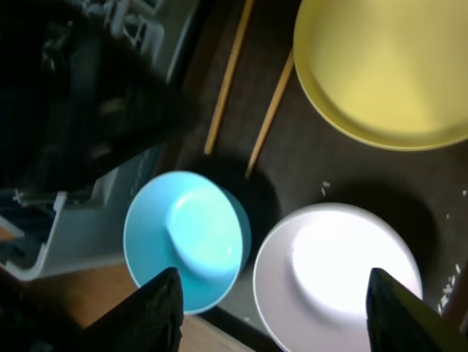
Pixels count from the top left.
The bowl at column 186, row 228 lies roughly ten inches from the fingertips.
